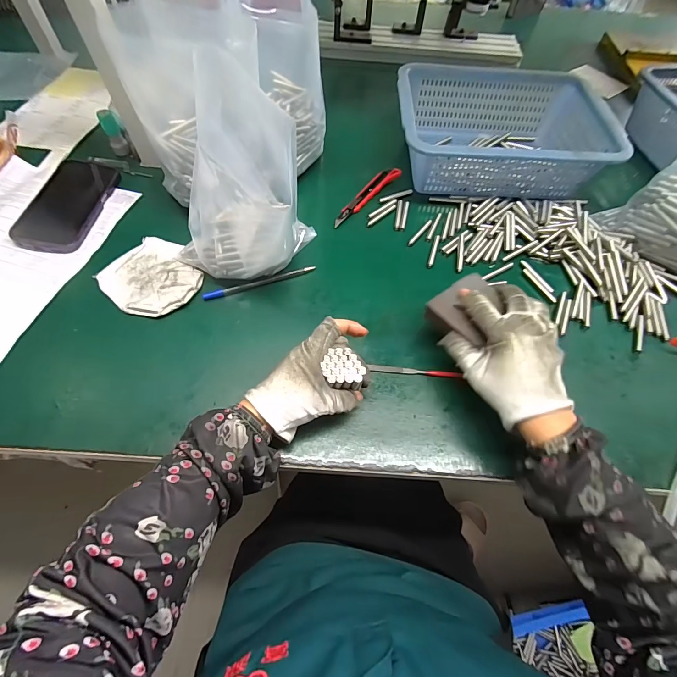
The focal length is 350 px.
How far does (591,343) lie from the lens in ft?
1.401

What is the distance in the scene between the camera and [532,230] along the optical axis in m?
0.500

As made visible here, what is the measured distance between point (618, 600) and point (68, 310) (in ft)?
1.931

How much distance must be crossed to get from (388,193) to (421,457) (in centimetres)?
39.7

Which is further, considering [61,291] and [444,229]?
[444,229]

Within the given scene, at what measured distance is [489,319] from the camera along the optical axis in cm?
33.1

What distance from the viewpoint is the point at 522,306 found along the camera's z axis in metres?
0.339

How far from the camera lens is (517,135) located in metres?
0.638

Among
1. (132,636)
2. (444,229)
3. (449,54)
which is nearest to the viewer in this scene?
(132,636)

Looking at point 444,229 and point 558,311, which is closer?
point 558,311

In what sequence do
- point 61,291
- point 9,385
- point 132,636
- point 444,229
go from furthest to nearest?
point 444,229 → point 61,291 → point 9,385 → point 132,636

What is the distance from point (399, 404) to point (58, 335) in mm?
387

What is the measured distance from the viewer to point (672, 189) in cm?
44.5

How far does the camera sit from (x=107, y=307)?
16.38 inches

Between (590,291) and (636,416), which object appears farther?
(590,291)

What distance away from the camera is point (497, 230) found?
0.504 meters

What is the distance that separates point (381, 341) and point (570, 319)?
24.2cm

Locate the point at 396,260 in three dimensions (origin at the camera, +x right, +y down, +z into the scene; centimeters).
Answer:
(8.0, -10.7, 48.0)

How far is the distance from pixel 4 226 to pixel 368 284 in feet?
1.593

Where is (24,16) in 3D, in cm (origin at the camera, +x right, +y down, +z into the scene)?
(-61.2, -62.6, 68.5)

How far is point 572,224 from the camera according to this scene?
498 millimetres

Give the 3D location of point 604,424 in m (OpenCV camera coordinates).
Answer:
(0.293, 0.094, 0.387)

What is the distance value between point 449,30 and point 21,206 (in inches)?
35.85
